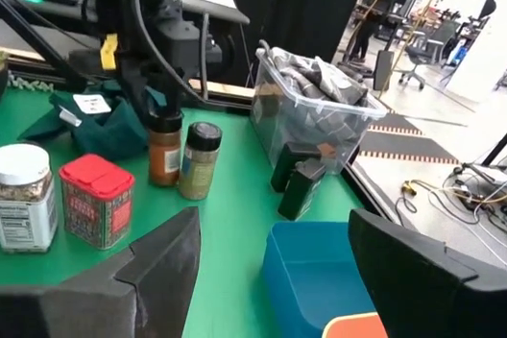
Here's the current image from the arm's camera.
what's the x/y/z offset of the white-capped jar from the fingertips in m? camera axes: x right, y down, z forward (-0.212, 0.007, 0.164)
